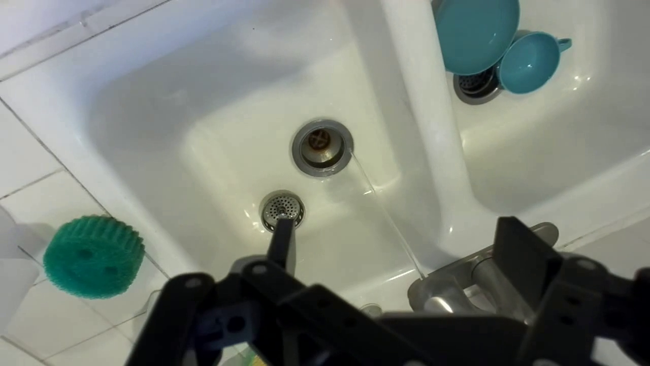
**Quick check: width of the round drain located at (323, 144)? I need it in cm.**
approx. 11.4 cm

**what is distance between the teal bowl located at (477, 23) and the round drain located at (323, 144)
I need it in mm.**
approx. 314 mm

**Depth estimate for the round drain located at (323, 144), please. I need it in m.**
approx. 0.680 m

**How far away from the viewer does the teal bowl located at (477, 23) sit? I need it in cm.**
approx. 57.8 cm

